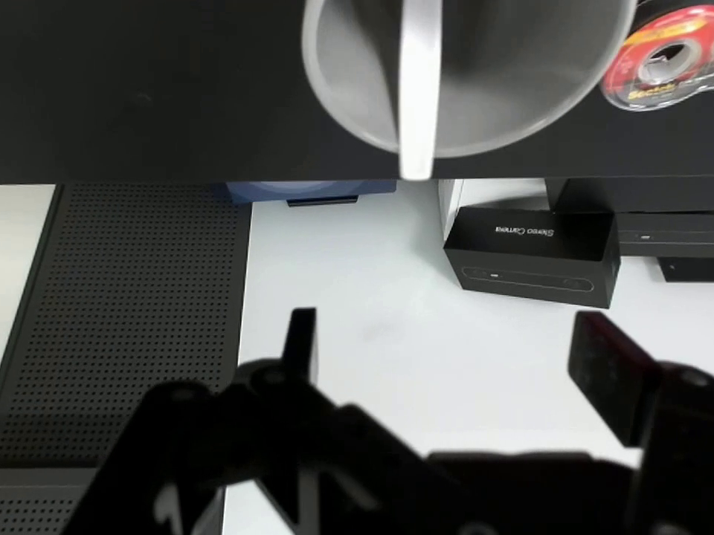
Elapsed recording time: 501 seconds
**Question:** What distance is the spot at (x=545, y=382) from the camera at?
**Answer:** Estimated at 76.5 centimeters.

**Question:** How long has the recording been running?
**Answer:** The recording has been running for 501 seconds.

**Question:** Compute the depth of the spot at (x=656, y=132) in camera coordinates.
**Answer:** About 35.8 centimeters.

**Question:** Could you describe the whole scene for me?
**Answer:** A dark robot gripper reaches in from the bottom, over a white surface. At the top, a mug with a pale handle and a roll of tape rest on a black surface. Black boxes sit on the right, and a dark perforated panel is on the left.

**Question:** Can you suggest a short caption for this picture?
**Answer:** Gripper view of a cluttered workspace

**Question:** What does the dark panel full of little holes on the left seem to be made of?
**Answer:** Perforated metal, by the look of it

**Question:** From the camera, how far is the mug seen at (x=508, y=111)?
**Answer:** About 18.5 centimeters from the camera.

